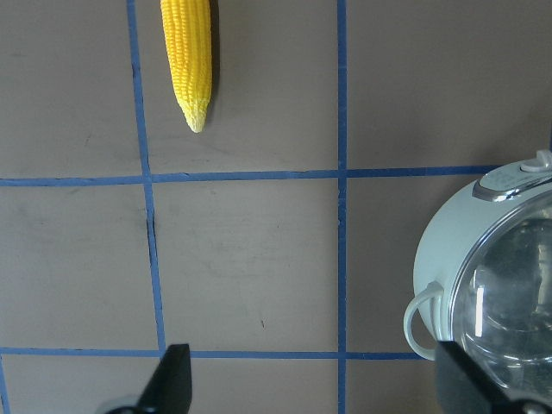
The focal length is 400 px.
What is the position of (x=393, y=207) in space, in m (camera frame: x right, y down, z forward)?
(0.137, 0.001, 0.480)

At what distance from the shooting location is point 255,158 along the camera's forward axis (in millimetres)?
481

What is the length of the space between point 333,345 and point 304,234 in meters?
0.153

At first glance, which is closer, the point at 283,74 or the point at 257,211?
the point at 283,74

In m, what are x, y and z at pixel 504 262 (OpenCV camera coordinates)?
(0.248, 0.062, 0.438)

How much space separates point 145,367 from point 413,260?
384mm

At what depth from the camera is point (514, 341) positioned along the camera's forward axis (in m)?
0.433

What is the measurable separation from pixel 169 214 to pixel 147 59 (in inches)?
7.32

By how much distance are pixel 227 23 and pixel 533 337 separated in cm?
48.9

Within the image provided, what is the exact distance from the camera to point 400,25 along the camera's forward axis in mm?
442

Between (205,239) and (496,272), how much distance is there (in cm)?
34.0

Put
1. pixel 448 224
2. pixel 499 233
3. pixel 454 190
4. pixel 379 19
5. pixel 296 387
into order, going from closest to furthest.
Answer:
pixel 499 233
pixel 448 224
pixel 379 19
pixel 454 190
pixel 296 387

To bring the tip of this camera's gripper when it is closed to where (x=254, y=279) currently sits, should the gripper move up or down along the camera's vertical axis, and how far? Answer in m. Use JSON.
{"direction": "down", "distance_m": 0.035}

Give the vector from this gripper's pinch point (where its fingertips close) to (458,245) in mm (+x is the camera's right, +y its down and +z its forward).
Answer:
(152, -23, 206)

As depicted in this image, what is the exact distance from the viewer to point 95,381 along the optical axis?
553 millimetres

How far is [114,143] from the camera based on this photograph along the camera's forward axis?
0.489 metres

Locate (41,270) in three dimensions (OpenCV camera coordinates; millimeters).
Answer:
(-315, 85, 527)

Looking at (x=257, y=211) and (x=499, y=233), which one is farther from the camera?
(x=257, y=211)

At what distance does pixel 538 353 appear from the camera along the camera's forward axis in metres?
0.427

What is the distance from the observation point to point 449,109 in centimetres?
45.4

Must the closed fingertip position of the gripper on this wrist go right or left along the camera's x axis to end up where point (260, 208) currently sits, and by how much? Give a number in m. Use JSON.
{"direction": "left", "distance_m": 0.035}

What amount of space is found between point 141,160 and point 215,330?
0.783 ft

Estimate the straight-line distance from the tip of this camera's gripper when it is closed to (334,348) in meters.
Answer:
0.384

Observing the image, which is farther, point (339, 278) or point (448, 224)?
point (339, 278)

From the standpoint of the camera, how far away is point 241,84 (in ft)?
1.531

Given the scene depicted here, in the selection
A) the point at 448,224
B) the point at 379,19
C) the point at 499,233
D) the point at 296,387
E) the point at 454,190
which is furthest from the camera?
the point at 296,387

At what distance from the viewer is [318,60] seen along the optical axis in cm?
45.5
